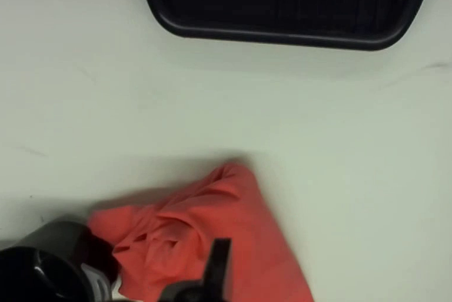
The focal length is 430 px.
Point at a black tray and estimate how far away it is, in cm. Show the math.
Pixel: (356, 17)
Edge pixels: (156, 18), (413, 18)
Span in the image = 413 - 156 = 257 px
Actual span ≈ 23.2 cm
Distance = focal length · actual span / span in the image = 430 · 23.2 / 257 = 38.8 cm
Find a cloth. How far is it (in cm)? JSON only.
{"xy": [162, 233], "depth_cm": 38.1}
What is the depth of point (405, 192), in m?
0.47
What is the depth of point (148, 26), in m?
0.42
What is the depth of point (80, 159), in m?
0.47
